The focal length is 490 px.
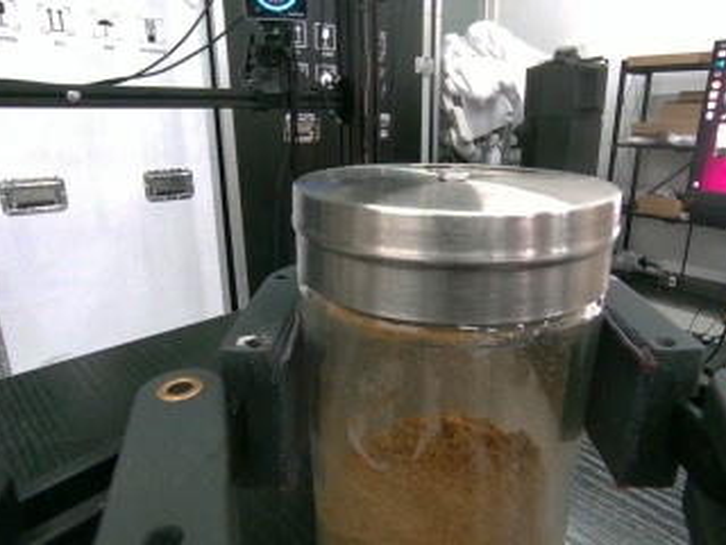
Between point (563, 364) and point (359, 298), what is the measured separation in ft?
0.103

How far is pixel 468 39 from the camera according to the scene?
257.0 centimetres

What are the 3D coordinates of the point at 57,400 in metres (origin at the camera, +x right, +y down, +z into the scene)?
(-0.127, 0.054, 0.212)

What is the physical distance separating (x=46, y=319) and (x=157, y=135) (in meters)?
0.677

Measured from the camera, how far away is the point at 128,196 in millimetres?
1637

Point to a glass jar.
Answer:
(443,434)

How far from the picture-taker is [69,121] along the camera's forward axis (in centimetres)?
149.6

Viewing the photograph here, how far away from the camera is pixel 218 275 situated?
6.174 feet

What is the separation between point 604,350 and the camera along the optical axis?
81 millimetres

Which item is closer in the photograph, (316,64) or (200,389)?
(200,389)

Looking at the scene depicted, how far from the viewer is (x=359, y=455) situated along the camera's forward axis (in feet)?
0.244

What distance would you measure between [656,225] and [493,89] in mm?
1264

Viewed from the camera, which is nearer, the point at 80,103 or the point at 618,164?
the point at 80,103

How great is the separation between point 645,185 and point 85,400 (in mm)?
3154

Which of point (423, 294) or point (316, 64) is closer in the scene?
point (423, 294)

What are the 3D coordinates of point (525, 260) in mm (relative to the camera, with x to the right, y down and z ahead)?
(20, -2, 61)

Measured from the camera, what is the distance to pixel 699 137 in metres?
1.135

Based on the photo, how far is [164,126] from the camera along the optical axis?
1648 millimetres
